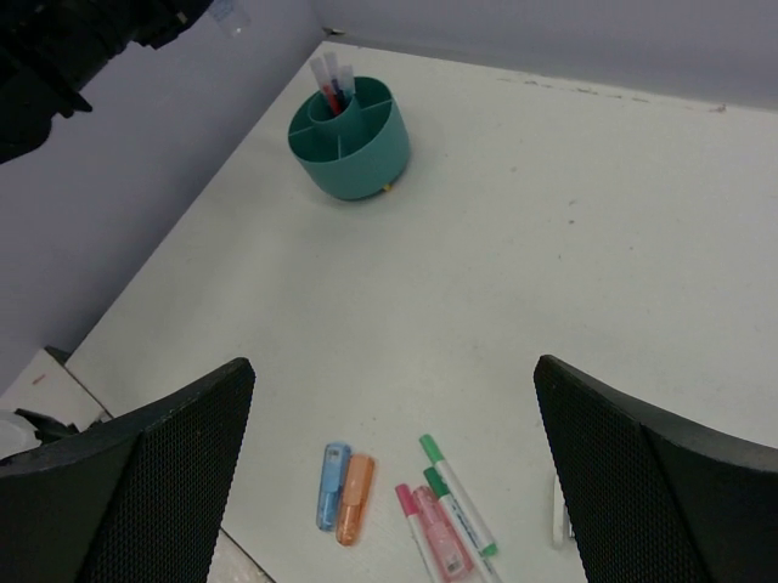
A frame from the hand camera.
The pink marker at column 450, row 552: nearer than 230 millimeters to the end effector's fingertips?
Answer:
No.
